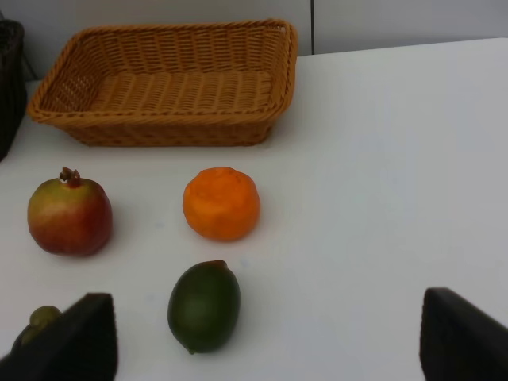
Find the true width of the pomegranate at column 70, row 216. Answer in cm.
approximately 8.0 centimeters
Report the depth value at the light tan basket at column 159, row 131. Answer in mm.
approximately 532 millimeters
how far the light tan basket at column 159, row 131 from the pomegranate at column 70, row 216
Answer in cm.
approximately 15.2 centimeters
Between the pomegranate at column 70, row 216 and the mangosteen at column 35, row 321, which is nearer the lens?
the mangosteen
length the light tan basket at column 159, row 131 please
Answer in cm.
approximately 30.3 centimeters
